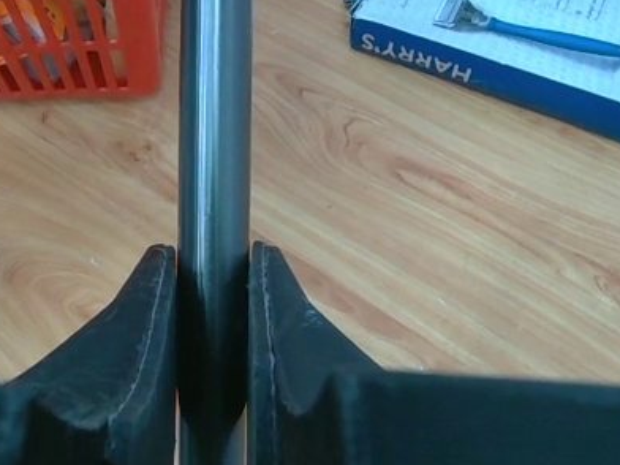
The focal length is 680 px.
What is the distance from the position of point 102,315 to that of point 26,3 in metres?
0.313

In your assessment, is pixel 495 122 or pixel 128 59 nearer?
pixel 128 59

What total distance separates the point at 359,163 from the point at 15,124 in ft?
0.757

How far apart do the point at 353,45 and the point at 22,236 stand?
25.1cm

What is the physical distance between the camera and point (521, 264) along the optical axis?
40.4 centimetres

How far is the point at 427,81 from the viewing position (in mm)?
461

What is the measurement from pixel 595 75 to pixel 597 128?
0.110 ft

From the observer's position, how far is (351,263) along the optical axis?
0.399 m

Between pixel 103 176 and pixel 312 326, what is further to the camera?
pixel 103 176

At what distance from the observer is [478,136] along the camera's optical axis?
44.2 centimetres

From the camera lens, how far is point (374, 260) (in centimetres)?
40.0

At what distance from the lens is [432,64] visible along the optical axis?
44.9cm

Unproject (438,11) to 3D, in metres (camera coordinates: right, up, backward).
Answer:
(0.083, 0.144, -0.449)

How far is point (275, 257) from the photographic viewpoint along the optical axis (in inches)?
5.30

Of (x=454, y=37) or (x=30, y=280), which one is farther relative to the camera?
(x=454, y=37)

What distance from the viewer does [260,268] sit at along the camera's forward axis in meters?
0.128

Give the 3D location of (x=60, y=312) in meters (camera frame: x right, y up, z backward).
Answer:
(-0.142, -0.046, -0.375)

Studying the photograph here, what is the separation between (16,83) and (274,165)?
0.588ft

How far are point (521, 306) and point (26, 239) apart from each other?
287 mm

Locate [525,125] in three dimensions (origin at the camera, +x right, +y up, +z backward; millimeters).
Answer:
(134, 68, -448)

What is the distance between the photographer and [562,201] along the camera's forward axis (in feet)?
1.390

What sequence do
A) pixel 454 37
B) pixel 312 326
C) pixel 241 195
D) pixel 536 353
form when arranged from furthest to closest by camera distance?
pixel 454 37 > pixel 536 353 > pixel 241 195 > pixel 312 326

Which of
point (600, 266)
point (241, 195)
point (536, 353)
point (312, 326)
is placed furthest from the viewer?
point (600, 266)
